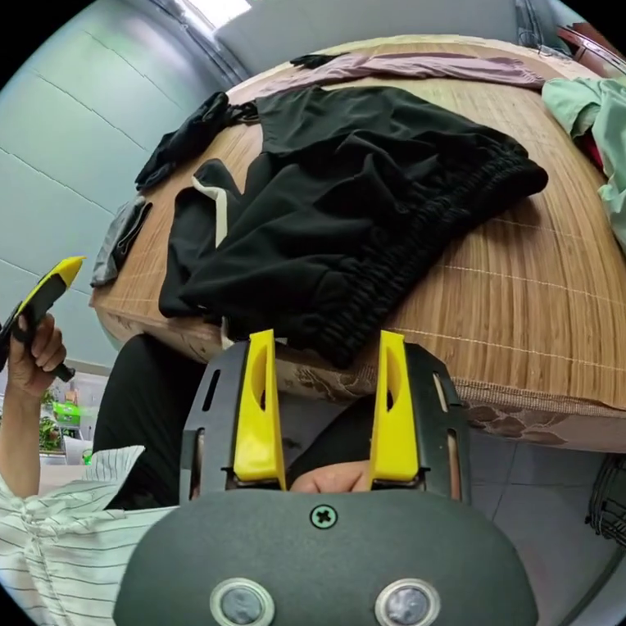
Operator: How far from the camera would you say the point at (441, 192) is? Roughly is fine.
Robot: 22 cm
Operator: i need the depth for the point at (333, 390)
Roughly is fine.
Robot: 27 cm
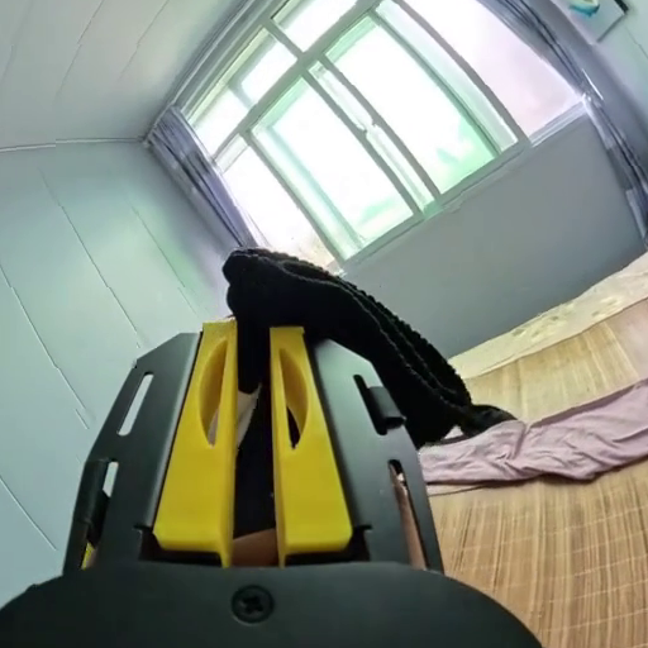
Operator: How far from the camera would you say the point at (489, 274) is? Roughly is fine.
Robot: 254 cm
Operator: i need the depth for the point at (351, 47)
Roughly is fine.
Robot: 239 cm
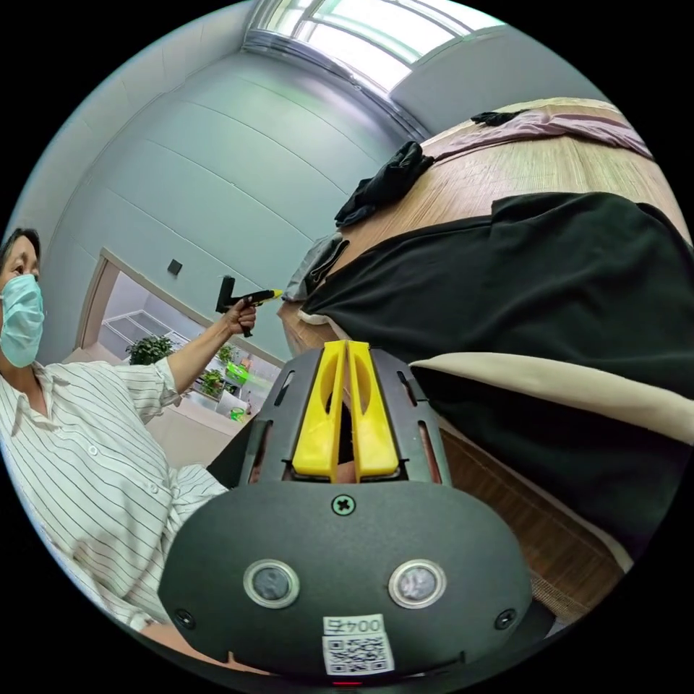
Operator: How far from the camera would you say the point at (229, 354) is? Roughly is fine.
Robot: 471 cm
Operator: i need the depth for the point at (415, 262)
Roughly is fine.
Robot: 35 cm
